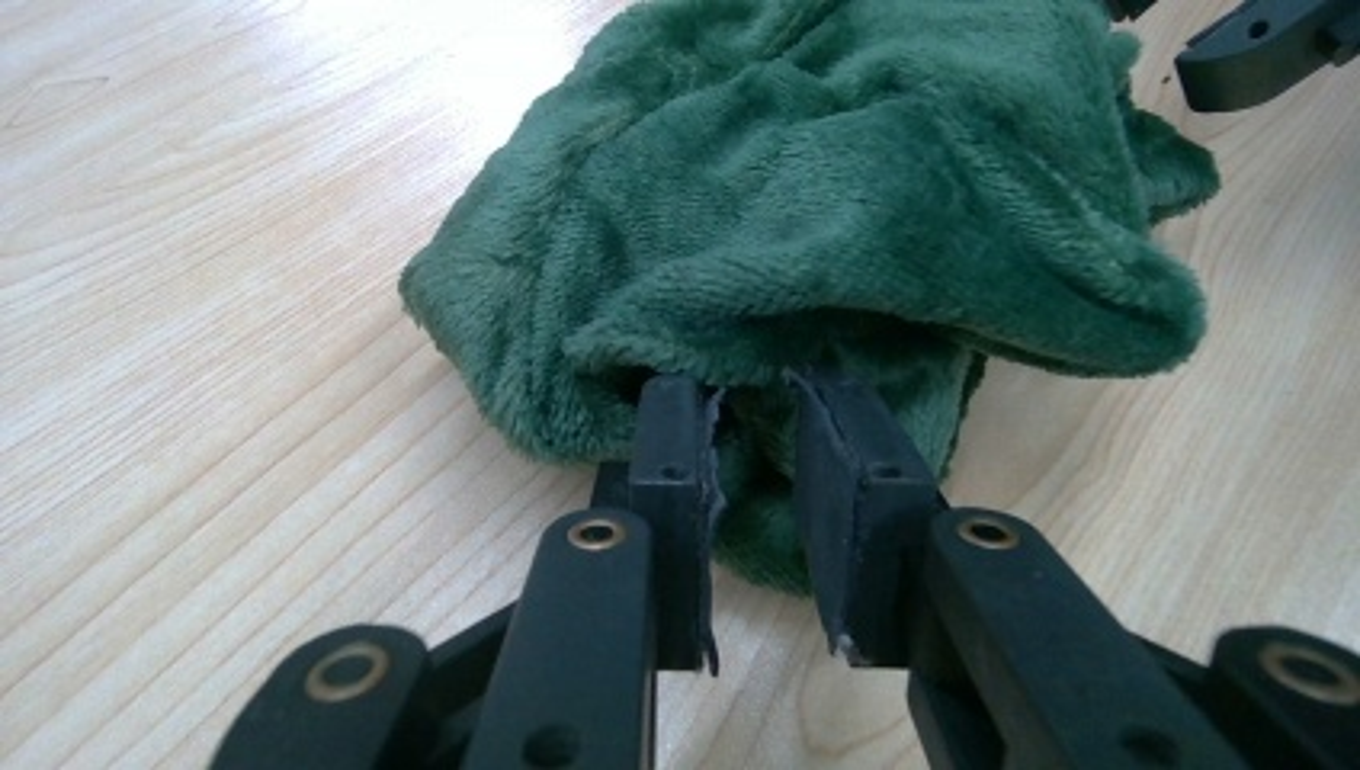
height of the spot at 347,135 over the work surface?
It's 0 mm up.
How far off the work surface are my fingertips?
The drop is 37 mm.
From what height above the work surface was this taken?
It's 139 mm up.
